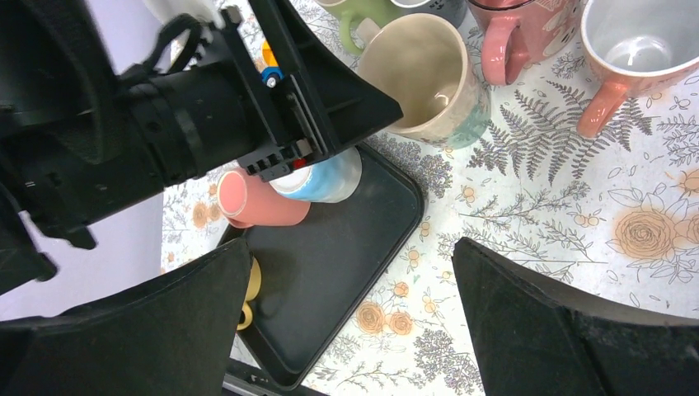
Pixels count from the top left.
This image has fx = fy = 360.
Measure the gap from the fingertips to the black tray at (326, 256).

My estimate: 33.3 centimeters.

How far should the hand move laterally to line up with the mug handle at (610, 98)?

Best guess: 18.4 centimeters right.

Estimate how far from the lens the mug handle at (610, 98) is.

The camera is 25.1 centimeters from the mug handle at (610, 98).

